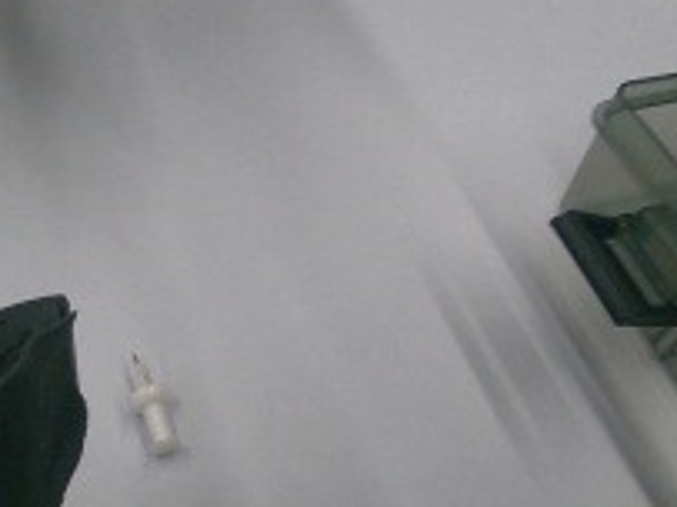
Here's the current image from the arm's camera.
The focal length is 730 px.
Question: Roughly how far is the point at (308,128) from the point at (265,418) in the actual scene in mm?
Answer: 91 mm

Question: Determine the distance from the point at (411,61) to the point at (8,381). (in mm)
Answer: 187 mm

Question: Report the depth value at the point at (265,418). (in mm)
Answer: 154 mm

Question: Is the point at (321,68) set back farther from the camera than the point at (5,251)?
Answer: yes

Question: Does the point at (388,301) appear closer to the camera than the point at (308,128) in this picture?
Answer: yes

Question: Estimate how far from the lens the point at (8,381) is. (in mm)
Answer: 71 mm

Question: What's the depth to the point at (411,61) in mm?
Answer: 234 mm

